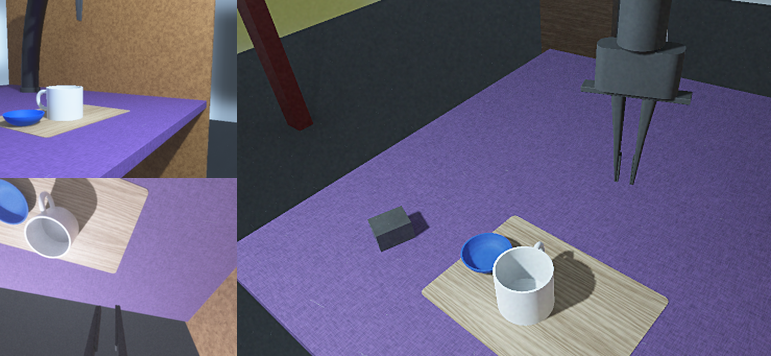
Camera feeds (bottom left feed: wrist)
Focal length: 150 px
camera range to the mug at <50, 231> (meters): 0.367
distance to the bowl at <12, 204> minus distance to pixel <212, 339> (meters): -0.128
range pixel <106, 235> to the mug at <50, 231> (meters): 0.140
